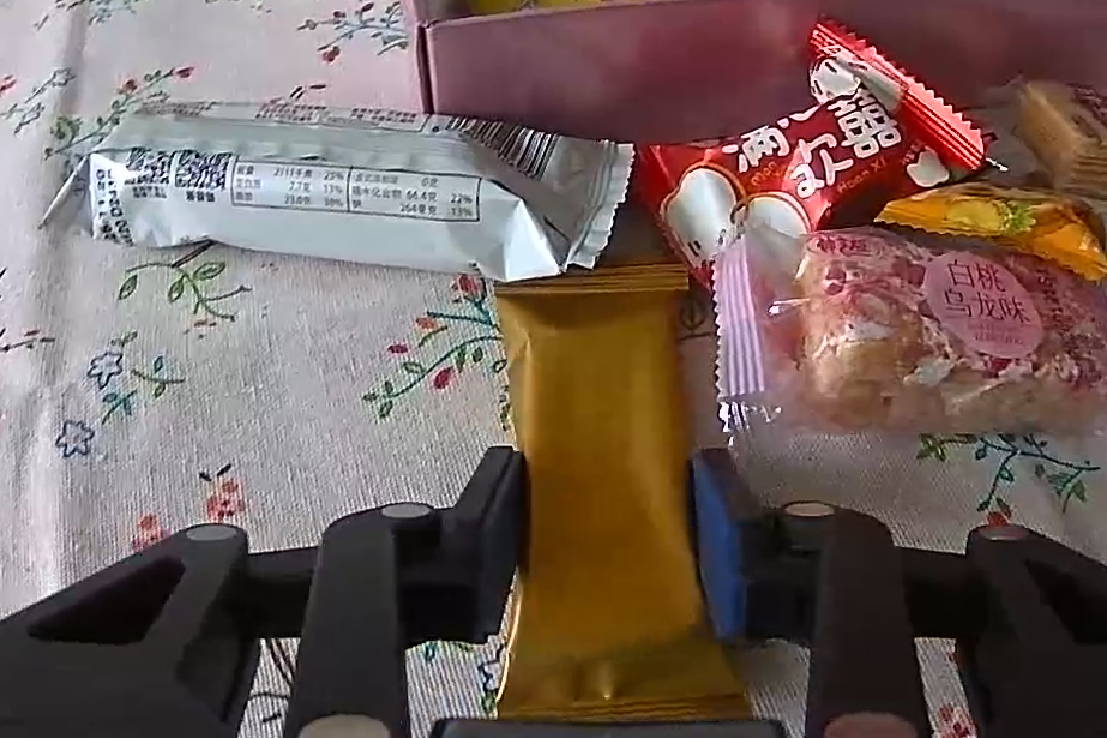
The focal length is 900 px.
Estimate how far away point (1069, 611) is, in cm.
7.9
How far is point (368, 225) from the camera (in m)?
0.186
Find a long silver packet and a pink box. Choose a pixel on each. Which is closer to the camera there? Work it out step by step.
Long silver packet: at (375, 186), depth ~ 18.3 cm
Pink box: at (683, 67), depth ~ 20.8 cm
Depths: 18.3 < 20.8
Answer: long silver packet
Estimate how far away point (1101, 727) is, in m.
0.055
